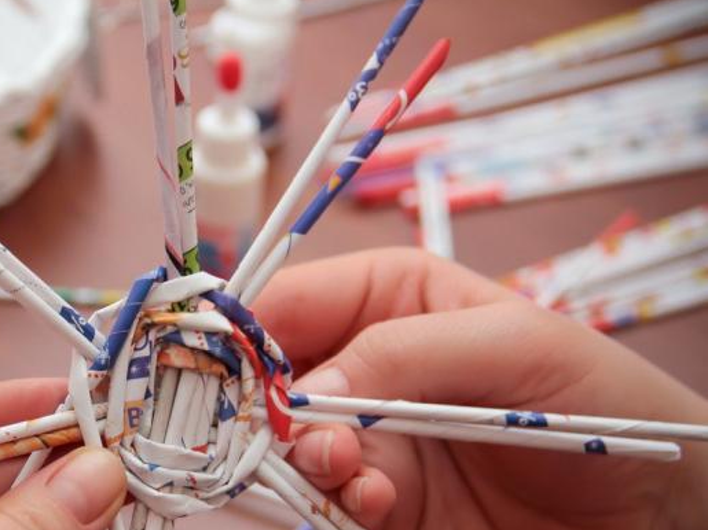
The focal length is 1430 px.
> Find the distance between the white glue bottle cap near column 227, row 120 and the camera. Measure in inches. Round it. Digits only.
23
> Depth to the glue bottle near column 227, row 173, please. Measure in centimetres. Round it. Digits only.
59
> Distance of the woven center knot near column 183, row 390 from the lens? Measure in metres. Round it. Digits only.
0.39
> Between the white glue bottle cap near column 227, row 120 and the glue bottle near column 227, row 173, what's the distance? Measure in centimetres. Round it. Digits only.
2
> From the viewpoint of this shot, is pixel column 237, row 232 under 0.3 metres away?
no
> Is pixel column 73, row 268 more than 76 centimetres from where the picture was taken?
no
